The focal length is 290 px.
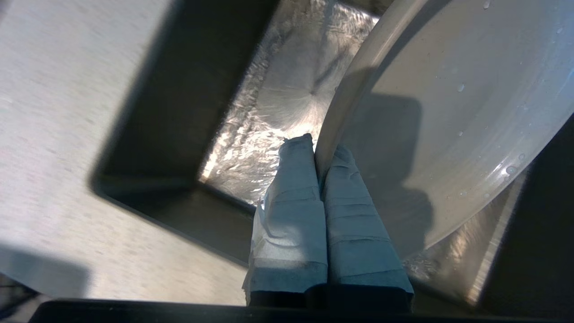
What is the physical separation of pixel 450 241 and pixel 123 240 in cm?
44.3

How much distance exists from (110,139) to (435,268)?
0.468 m

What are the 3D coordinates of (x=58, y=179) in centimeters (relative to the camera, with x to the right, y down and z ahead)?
(-21.0, 1.6, 26.2)

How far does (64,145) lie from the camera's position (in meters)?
0.265

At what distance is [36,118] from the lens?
0.882 ft

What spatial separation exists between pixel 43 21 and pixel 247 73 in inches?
10.45

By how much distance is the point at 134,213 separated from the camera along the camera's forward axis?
255 mm

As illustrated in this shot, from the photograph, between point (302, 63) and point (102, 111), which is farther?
point (302, 63)

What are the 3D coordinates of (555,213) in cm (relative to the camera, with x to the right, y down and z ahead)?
(34.1, 6.5, 36.4)

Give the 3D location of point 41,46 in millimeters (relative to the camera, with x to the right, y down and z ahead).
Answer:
(-237, -111, 275)

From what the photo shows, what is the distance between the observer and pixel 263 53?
0.485 m

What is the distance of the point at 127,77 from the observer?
0.271m

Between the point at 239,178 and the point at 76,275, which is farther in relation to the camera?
the point at 239,178

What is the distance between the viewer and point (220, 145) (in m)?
0.471

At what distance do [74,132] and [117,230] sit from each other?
0.101 meters

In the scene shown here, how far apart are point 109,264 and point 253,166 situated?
254mm

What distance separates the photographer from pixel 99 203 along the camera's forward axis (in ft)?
0.843

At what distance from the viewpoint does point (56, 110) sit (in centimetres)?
26.9

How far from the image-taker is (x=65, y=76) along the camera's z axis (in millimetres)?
272

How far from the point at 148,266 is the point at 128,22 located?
22.9cm

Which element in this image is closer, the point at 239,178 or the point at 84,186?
the point at 84,186
